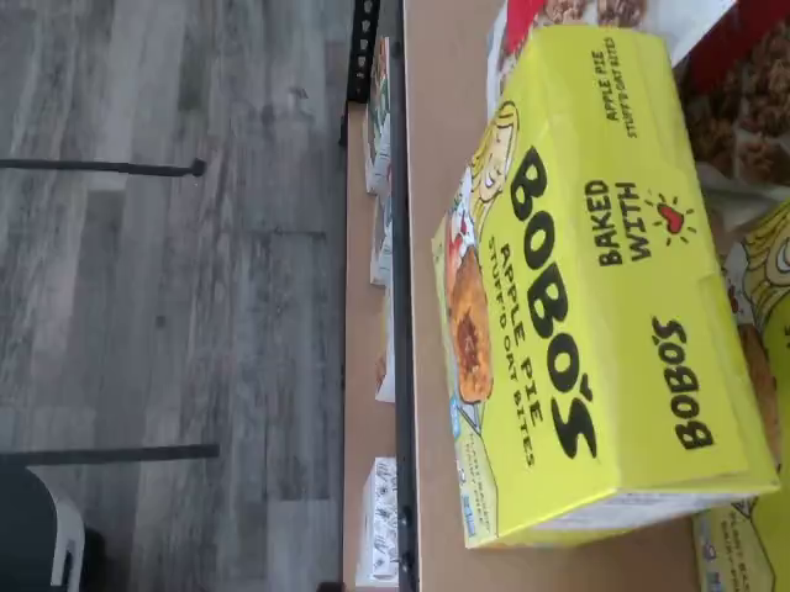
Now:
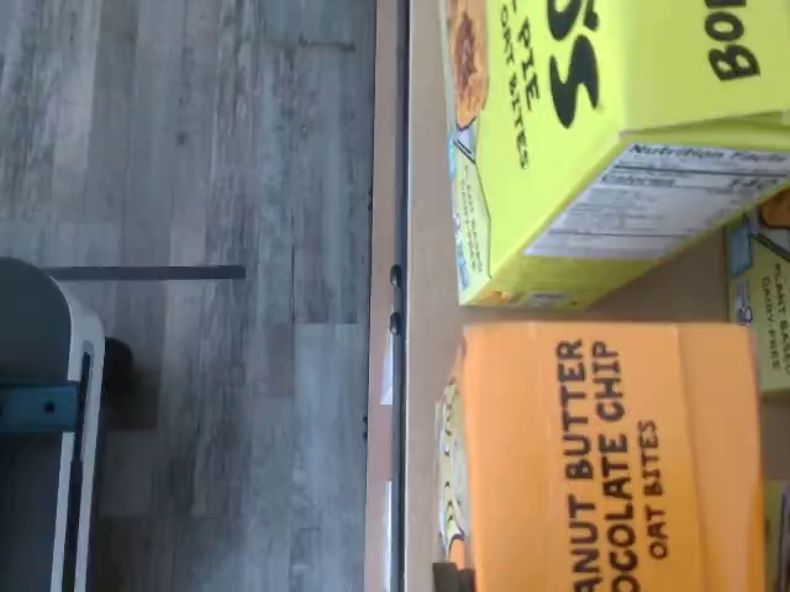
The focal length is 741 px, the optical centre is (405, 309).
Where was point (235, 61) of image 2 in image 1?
[214, 249]
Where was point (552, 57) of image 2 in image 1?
[553, 399]
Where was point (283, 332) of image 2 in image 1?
[255, 511]
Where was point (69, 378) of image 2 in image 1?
[52, 583]
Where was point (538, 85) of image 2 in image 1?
[541, 412]
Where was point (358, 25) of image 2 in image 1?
[329, 216]
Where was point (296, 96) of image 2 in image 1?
[271, 280]
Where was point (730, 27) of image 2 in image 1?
[689, 407]
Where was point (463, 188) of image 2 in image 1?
[468, 450]
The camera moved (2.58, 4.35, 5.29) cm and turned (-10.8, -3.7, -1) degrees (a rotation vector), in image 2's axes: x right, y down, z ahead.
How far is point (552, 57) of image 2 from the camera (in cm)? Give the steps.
Match in image 1: (553, 399)
Lens distortion: small
Without the rotation = (553, 399) rotated by (10.8, 3.7, 1) degrees = (602, 262)
Shift in y = 262 - 57 = 205 px
Pixels from centre = 262 - 309 = -47 px
Depth = (focal length × move down - pixels from centre × move ahead) / shift = (741 × 4.35 - (-47) × 5.29) / 205 = (3223.35 - (-248.63)) / 205 = 3471.98 / 205 = 16.9 cm
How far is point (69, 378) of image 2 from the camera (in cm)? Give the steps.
Match in image 1: (52, 583)
Lens distortion: small
Without the rotation = (52, 583) rotated by (10.8, 3.7, 1) degrees = (121, 422)
Shift in x = 121 - 69 = 52 px
Pixels from centre = 121 - 405 = -284 px
Depth = (focal length × move right - pixels from centre × move ahead) / shift = (741 × 2.58 - (-284) × 5.29) / 52 = (1911.78 - (-1502.36)) / 52 = 3414.14 / 52 = 65.7 cm
